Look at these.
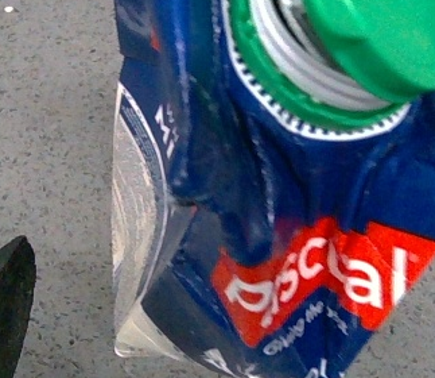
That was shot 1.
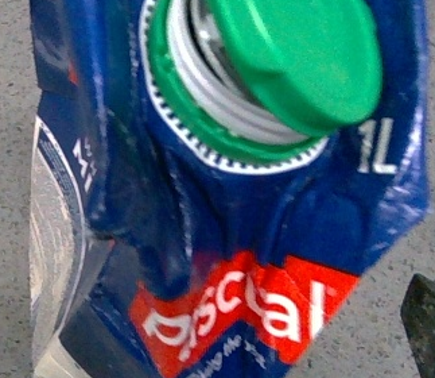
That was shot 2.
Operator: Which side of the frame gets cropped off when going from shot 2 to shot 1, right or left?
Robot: right
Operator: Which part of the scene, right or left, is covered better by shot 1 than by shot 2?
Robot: left
